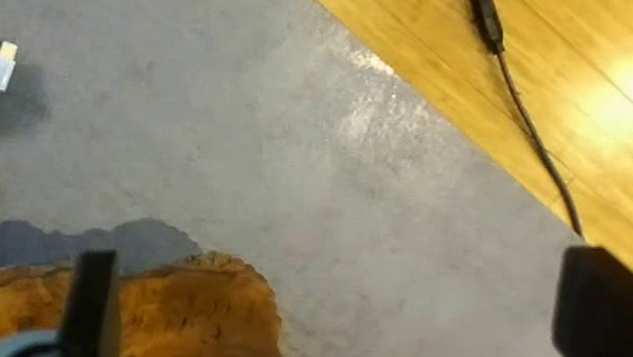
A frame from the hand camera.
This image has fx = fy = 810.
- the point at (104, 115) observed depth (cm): 35.5
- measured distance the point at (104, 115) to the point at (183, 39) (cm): 4.9
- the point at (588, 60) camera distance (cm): 146.3
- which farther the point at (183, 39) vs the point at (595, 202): point at (595, 202)
